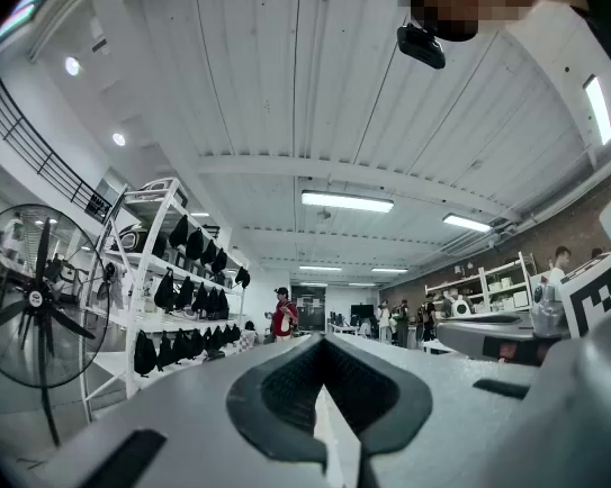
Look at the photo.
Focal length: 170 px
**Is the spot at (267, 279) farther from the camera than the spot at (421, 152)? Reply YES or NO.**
YES.

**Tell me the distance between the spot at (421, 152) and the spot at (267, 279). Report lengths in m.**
5.42 metres.

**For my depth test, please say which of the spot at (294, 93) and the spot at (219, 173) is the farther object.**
The spot at (219, 173).

